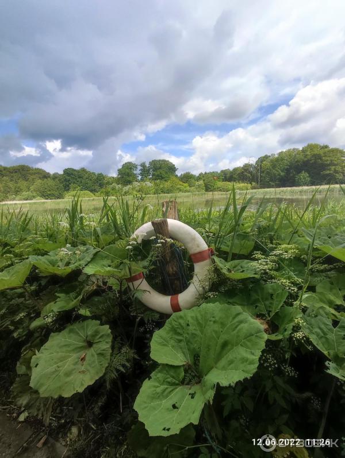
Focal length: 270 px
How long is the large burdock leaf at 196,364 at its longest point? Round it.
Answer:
~80 cm.
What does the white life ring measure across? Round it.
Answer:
~72 cm.
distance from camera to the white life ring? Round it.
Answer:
~209 cm.
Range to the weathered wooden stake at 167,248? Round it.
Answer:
~221 cm.
